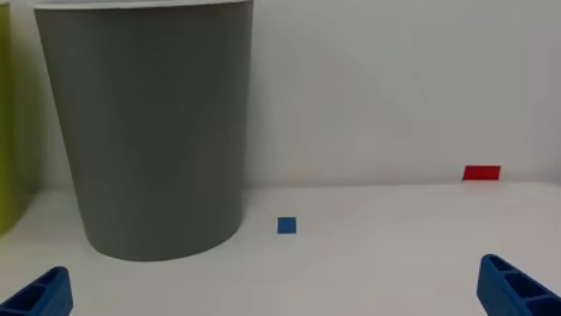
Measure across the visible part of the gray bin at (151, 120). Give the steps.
Real size: about 16.4 cm
Opposite edges: (62, 132), (244, 125)
Size in the image = sqrt((244 - 62)^2 + (132 - 125)^2) = 182 px
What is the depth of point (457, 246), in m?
0.520
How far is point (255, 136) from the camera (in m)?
0.662
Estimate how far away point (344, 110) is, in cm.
65.5
